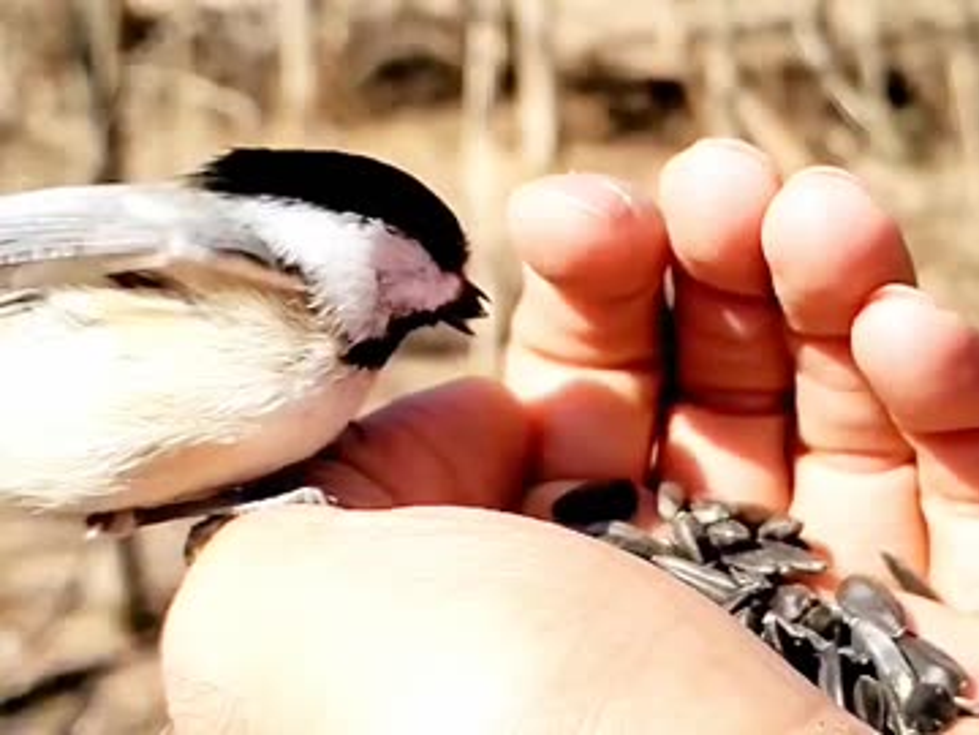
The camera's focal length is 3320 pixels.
- Between point <276, 619> and the black seed seen at <776, 559>, how far is it?
- 7.0 centimeters
- Between point <308, 238> and point <605, 450>, how far is it?
- 4.2 centimeters
- If you measured from the camera, would point <528, 597> or the black seed seen at <776, 559> be closer?
- Point <528, 597>
- Depth difference? point <308, 238> vs. point <276, 619>.
- 5.6 centimeters
- Depth estimate for point <605, 450>, please.
- 38.5 centimeters
